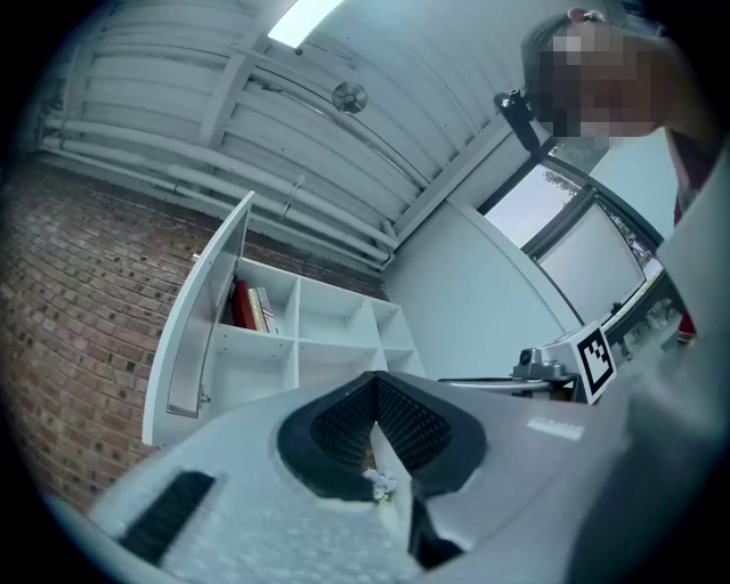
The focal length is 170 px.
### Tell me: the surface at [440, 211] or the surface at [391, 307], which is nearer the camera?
The surface at [391, 307].

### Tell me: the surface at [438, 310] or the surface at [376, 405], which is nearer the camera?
The surface at [376, 405].

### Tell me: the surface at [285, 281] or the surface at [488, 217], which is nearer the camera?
The surface at [285, 281].

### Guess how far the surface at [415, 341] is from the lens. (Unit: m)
Approximately 1.3 m.

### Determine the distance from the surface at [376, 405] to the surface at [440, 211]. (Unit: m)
Approximately 1.8 m.

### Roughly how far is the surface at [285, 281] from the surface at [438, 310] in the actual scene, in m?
Approximately 1.1 m.

